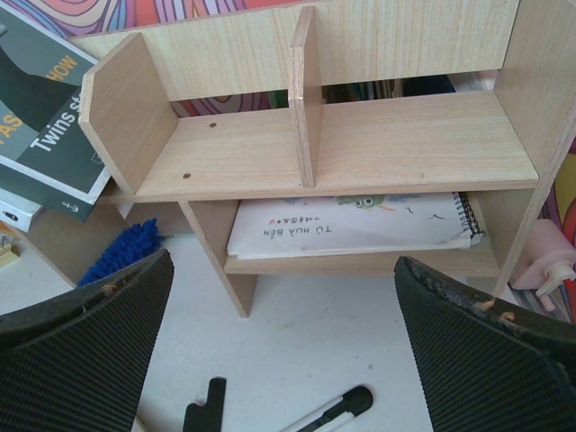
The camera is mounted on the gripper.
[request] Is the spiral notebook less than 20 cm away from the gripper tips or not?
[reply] No
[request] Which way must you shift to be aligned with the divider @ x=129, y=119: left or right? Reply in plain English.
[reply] To center on the divider @ x=129, y=119, the arm must translate left.
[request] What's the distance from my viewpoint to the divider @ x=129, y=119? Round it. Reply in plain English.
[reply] The divider @ x=129, y=119 has a depth from the camera of 36 cm.
